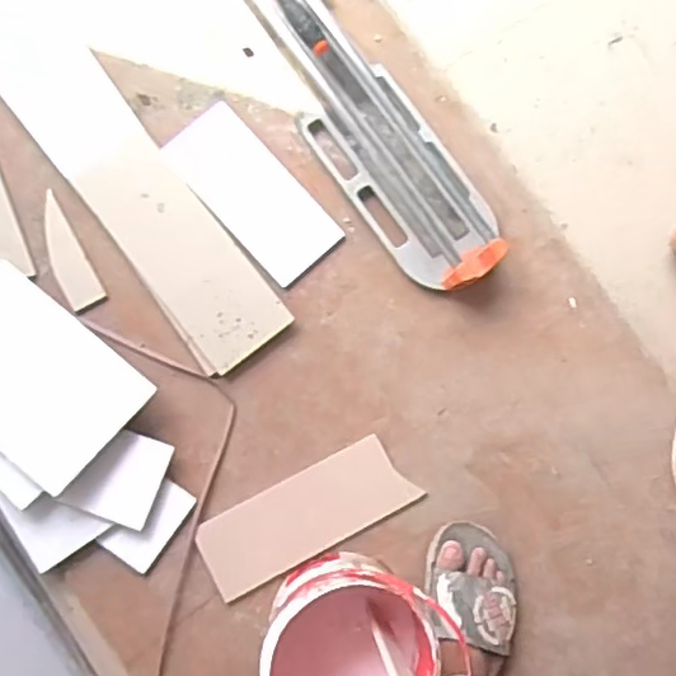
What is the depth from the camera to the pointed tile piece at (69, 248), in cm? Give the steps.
Edge pixels: (45, 191), (103, 300)
Physical size parallel to the image plane ≈ 16.1 cm
Size in the image = √((103 - 45)² + (300 - 191)²) = 123 px
Focal length ≈ 740 px
Depth = focal length × physical size / size in the image = 740 × 16.1 / 123 = 96.9 cm
